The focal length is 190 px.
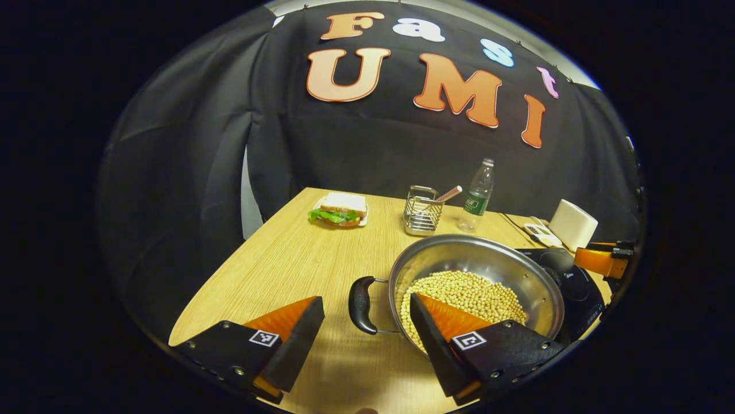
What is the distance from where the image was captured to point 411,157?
667 millimetres

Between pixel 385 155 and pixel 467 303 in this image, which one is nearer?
pixel 467 303

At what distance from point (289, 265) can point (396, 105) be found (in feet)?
2.176

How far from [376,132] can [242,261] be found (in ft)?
2.059

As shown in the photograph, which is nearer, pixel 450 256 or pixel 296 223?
pixel 450 256

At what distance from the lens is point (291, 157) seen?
0.707m

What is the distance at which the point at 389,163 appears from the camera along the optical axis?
687 millimetres

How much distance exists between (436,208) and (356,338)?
364 mm

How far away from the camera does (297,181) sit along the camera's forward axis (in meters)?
0.763

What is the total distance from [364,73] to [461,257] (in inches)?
28.80

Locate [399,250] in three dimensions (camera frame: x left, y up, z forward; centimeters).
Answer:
(-6.8, -9.6, 36.9)

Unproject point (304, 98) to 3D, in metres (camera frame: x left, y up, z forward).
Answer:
(0.248, 0.501, 0.564)

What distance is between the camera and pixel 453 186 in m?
0.707

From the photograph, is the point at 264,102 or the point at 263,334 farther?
the point at 264,102

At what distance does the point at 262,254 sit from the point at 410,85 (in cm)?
74.7

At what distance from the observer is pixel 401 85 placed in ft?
1.717

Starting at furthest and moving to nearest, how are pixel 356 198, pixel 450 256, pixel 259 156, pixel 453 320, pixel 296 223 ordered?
pixel 259 156, pixel 356 198, pixel 296 223, pixel 450 256, pixel 453 320

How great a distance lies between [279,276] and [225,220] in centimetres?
50.8

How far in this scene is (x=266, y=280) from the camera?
23.0 cm

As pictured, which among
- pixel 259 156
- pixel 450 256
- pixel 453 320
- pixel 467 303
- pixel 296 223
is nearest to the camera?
pixel 453 320

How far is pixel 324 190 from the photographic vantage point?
64.1 centimetres

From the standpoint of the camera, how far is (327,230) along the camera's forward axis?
39.9 cm

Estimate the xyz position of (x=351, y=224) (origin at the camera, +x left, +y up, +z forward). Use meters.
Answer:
(0.036, -0.036, 0.407)
